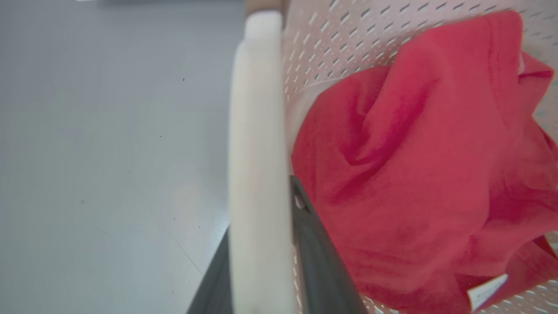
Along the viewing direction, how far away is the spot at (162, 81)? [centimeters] 23.5
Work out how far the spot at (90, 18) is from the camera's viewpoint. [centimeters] 23.0
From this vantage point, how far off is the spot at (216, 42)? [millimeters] 237
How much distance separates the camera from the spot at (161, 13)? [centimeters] 23.4
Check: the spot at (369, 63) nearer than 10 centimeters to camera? No
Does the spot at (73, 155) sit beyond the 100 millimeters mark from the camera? Yes
